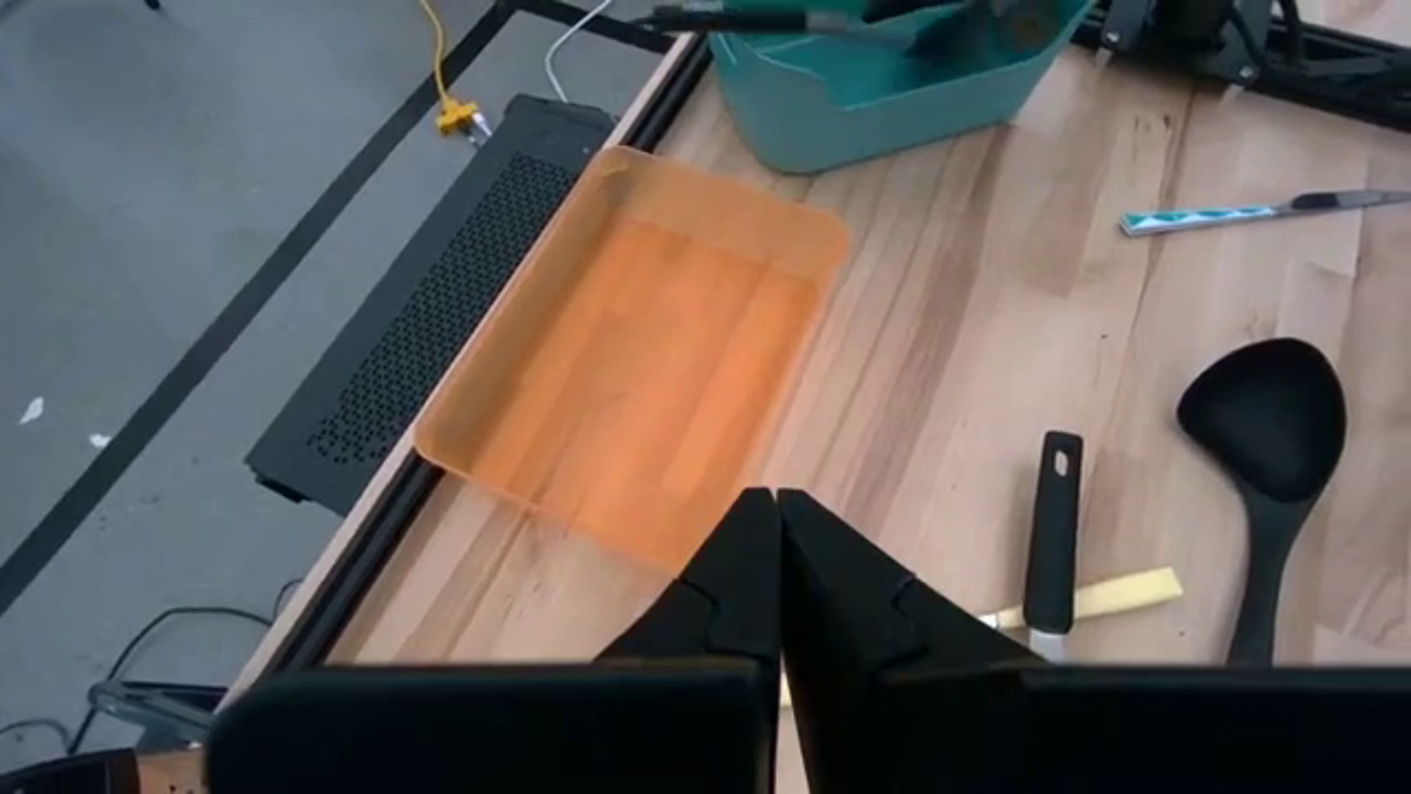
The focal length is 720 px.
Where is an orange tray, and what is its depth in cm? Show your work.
Position in the image: (600, 415)
Opposite edges: (553, 514), (711, 175)
Apparent size = sqrt((711 - 553)^2 + (514 - 175)^2) = 374 px
Physical size ≈ 25.7 cm
Depth = focal length * physical size / apparent size = 720 * 25.7 / 374 = 49.5 cm
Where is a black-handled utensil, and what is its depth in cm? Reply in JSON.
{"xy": [1050, 574], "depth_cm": 40.6}
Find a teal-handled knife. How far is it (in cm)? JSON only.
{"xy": [1143, 223], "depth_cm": 53.3}
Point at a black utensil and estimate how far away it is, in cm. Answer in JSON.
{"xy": [1262, 411], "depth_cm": 43.6}
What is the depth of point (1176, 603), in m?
0.425
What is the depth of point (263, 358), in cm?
148.1
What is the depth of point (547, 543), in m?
0.450
